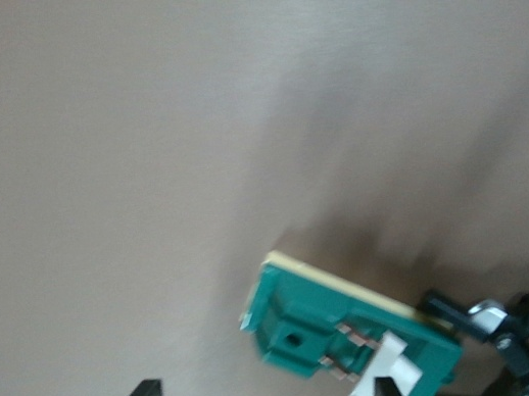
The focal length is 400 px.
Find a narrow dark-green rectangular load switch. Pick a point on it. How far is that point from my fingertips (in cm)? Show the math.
Where the fingertips would meet: at (263, 390), depth ≈ 16.4 cm
Narrow dark-green rectangular load switch: at (313, 320), depth ≈ 19.6 cm
Forward = object depth − fingertip depth = 19.6 − 16.4 = 3.2 cm
Right of the fingertips ≈ 2.2 cm
Down from the fingertips ≈ -2.3 cm
Distance = √(forward² + right² + down²) = √(3.2² + 2.2² + (-2.3)²) = 4.5 cm
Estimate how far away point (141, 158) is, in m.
0.224
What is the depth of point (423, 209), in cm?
21.4
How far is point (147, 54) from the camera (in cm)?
20.5
